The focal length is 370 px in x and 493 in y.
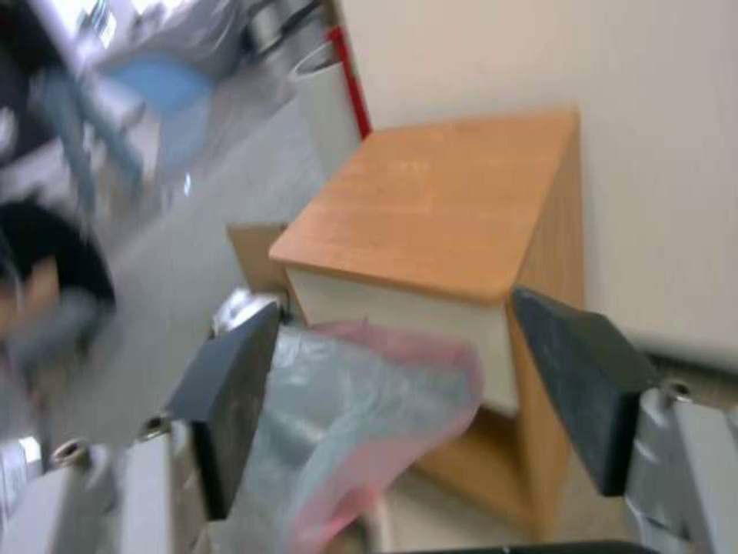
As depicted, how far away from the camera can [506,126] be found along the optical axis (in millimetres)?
604

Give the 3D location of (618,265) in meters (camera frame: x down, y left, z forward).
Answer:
(-0.013, -0.472, 0.712)

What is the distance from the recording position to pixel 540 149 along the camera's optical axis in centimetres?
52.8

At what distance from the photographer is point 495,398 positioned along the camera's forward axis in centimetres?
50.3

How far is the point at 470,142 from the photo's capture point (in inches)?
24.10

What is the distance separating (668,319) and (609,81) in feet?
1.270

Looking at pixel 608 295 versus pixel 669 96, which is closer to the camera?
pixel 669 96

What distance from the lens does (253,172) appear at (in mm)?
2328

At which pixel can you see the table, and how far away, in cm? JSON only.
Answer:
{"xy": [438, 208], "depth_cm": 52.5}

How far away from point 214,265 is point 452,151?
143.5 cm

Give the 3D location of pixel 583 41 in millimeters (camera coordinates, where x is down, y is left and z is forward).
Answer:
(-263, -318, 560)

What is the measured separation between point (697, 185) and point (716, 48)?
156 millimetres

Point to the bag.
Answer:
(369, 407)

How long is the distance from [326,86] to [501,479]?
931 mm

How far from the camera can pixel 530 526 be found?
64.7 centimetres

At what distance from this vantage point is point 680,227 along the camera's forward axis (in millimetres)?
625

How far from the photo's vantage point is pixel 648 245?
0.667m

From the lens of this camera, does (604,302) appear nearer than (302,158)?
Yes

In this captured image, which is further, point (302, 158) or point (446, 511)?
point (302, 158)
